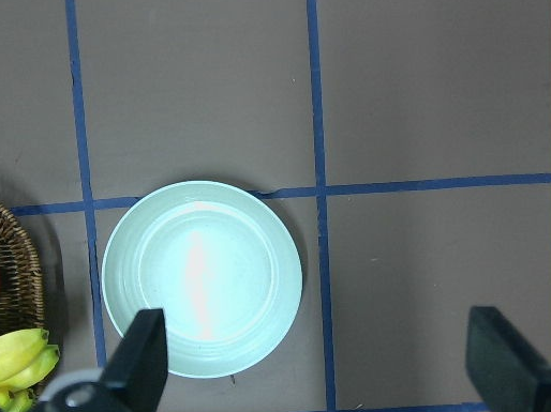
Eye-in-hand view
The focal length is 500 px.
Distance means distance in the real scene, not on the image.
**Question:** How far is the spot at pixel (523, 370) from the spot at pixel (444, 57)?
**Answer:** 437 mm

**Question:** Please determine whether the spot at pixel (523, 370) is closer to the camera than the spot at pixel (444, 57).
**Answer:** yes

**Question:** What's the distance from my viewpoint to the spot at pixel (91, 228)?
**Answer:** 518 mm

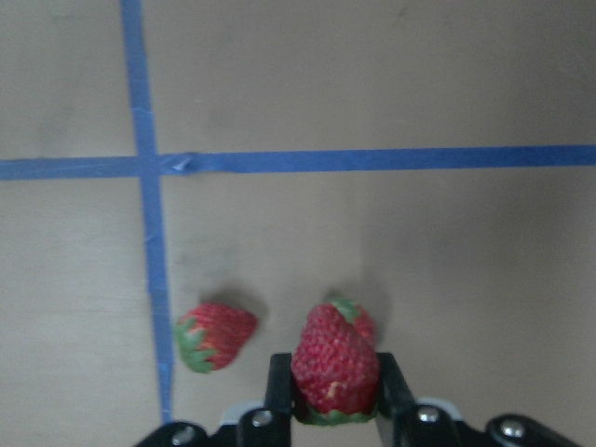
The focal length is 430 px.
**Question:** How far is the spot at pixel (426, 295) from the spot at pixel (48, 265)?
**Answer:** 189 mm

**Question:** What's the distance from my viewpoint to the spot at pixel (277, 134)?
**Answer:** 205 mm

